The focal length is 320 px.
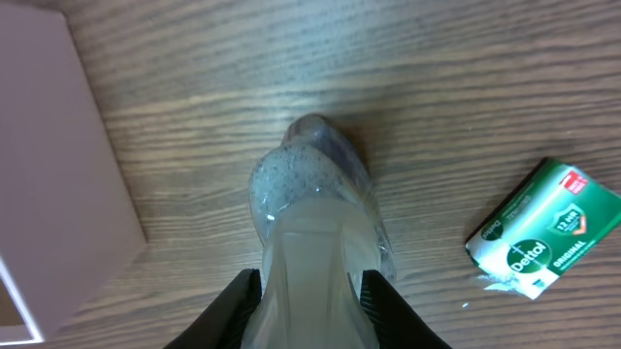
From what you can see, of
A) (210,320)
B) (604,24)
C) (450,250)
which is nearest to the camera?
(210,320)

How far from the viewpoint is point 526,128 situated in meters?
0.212

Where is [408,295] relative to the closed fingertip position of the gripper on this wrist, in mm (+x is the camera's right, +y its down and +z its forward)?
(84, 68, 168)

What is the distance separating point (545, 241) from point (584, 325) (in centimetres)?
11.7

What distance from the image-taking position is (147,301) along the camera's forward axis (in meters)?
0.293

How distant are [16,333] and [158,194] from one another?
0.382 feet

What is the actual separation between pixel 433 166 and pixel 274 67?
133mm

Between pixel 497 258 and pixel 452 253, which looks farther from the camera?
pixel 452 253

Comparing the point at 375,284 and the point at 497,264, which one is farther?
the point at 497,264

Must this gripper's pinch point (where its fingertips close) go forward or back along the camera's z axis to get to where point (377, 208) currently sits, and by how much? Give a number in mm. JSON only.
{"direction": "forward", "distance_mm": 145}

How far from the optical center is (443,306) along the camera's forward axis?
0.263 metres

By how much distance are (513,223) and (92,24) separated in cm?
32.0

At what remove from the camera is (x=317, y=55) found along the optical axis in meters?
0.211

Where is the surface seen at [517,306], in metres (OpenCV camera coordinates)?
(0.172, 0.110, 0.256)

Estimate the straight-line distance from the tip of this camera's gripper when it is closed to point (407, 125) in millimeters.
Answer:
158

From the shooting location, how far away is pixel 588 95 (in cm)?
20.2

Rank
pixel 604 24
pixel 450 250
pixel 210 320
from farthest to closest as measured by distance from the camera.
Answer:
pixel 450 250, pixel 604 24, pixel 210 320

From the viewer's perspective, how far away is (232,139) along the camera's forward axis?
0.771 ft

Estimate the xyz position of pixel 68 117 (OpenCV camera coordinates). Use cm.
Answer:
(-15.8, -3.6, 20.5)

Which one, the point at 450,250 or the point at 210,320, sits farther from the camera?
the point at 450,250

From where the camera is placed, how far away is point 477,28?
19.6cm

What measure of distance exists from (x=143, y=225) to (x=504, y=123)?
0.948ft

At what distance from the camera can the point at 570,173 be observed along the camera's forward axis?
19.5 cm

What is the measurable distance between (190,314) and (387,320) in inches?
10.98

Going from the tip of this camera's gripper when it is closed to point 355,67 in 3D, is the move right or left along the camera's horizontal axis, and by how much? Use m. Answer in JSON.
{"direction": "right", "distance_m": 0.032}

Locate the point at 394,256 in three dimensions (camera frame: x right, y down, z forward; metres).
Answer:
(0.070, 0.067, 0.252)

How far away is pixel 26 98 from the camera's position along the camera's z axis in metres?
0.177
